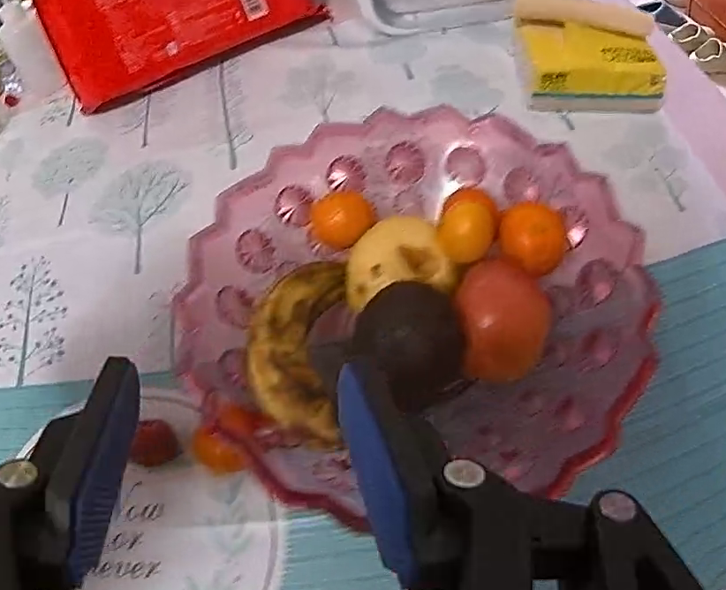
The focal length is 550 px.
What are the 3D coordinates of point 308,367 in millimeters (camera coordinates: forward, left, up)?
(282, 28, -38)

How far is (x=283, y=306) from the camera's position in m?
0.303

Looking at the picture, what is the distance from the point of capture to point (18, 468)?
0.230ft

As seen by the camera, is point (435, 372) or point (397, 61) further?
point (397, 61)

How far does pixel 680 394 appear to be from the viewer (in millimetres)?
309

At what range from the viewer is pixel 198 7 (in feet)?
1.563

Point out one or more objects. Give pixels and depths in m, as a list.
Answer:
- tree-print cloth (60, 196): 0.450 m
- pink fruit bowl (572, 417): 0.265 m
- banana (290, 346): 0.286 m

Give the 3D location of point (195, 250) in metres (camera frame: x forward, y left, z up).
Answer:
(0.313, 0.101, 0.026)

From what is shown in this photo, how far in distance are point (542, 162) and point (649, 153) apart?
0.156 m

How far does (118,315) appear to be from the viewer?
374mm

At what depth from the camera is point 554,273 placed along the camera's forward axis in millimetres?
333

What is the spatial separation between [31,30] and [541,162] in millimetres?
571

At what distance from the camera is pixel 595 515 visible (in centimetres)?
7.8

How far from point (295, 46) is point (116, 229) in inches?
11.23

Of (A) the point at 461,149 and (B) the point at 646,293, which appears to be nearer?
(B) the point at 646,293

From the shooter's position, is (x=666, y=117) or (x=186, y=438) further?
(x=666, y=117)

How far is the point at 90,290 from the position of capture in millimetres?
388

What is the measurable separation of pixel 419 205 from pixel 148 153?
0.886ft
